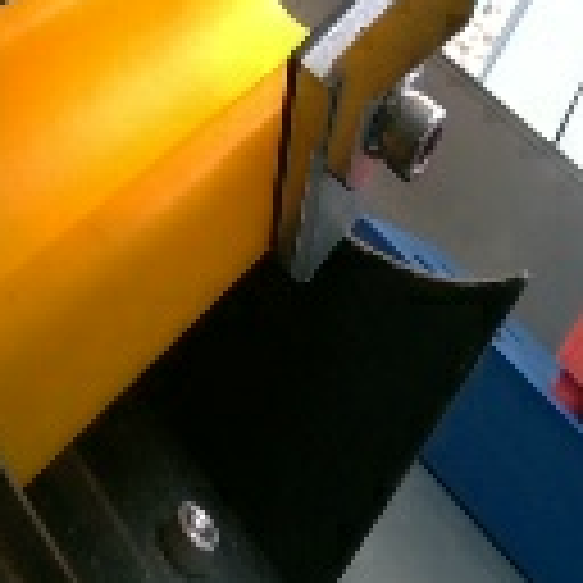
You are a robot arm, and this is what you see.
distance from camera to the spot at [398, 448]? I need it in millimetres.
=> 148
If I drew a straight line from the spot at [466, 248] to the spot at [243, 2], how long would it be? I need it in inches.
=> 18.1
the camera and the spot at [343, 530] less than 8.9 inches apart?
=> yes
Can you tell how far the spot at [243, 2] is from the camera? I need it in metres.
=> 0.141
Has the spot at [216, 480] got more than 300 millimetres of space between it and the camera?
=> no
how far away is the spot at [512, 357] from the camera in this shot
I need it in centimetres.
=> 32.8
